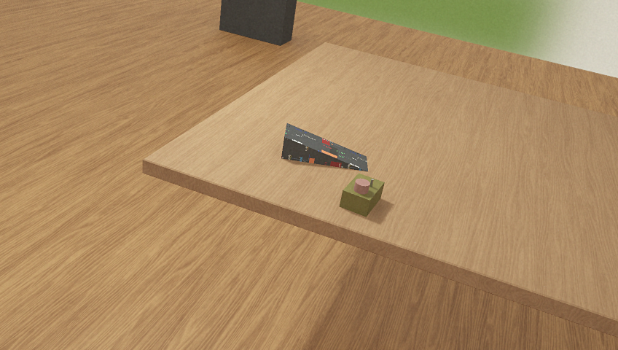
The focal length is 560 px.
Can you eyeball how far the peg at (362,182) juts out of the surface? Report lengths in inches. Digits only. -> 0.6
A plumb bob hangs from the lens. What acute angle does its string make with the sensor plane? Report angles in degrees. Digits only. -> 29
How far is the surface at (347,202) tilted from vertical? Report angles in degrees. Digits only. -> 0
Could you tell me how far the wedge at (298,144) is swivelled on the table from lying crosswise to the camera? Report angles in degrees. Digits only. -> 2
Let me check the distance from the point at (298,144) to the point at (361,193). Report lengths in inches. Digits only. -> 7.2
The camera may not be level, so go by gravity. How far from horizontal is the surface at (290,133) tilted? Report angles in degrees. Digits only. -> 15
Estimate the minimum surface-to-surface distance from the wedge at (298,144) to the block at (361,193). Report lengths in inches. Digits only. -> 2.9
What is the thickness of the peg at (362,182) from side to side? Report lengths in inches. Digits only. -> 1.0
